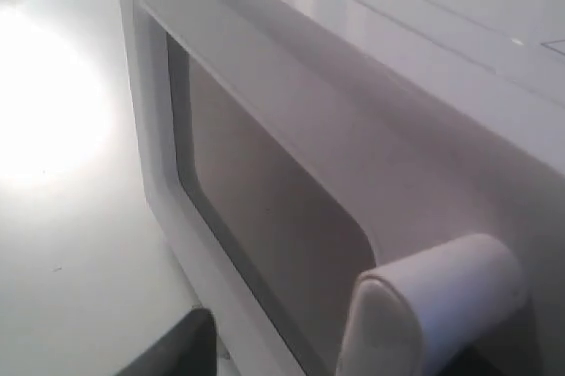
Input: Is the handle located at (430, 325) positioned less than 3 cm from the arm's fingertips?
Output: no
